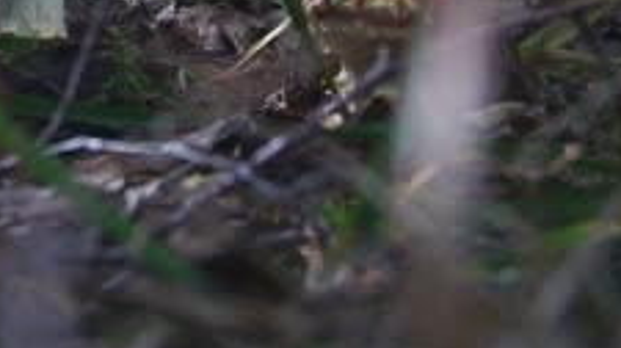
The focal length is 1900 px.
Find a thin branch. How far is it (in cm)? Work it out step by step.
Pixel: (285, 142)
Opposite edges: (155, 233), (396, 64)
Span in pixels = sqrt((396 - 155)^2 + (233 - 64)^2) = 294 px
Physical span ≈ 9.3 cm
Depth = focal length * physical span / span in pixels = 1900 * 9.3 / 294 = 60.1 cm
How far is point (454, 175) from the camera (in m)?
0.57
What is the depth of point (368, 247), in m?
0.52
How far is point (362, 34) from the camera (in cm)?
66.6
